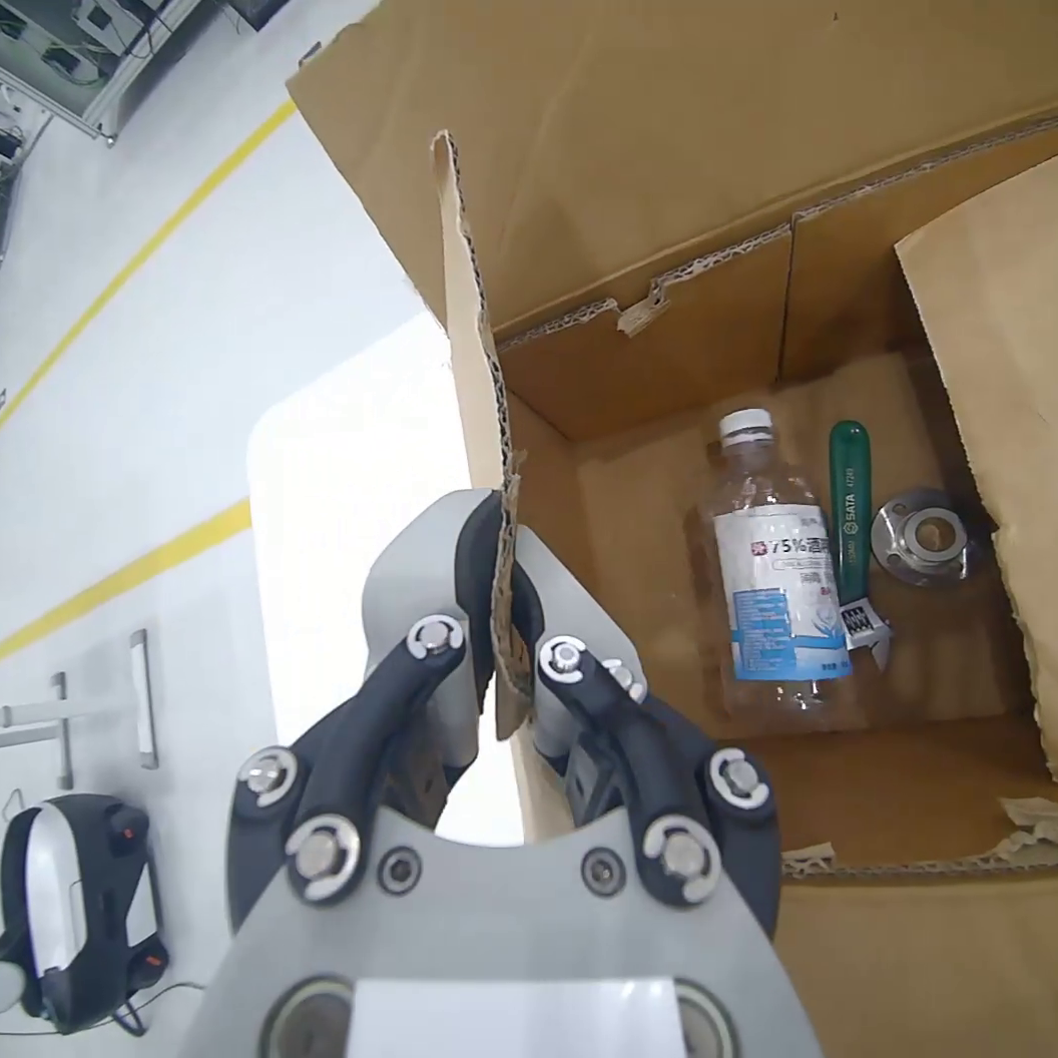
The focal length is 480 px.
Measured end to end, the bottle is approximately 20.0 cm.
The bottle has a depth from the camera of 26.3 cm.
The cardboard box appears at a camera distance of 17.8 cm.
The real-world width of the bottle is close to 5.7 cm.
